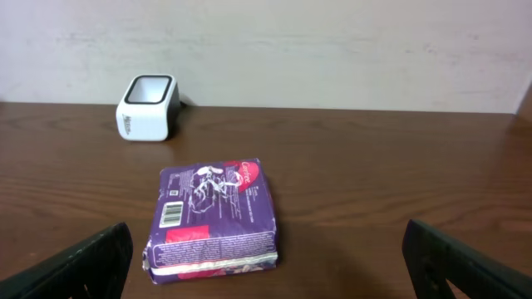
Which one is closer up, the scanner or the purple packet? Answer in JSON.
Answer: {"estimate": "purple packet"}
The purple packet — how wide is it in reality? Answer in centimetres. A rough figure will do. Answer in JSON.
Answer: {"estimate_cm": 11}
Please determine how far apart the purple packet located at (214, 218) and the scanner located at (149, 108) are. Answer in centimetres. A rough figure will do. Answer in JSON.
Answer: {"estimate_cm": 28}
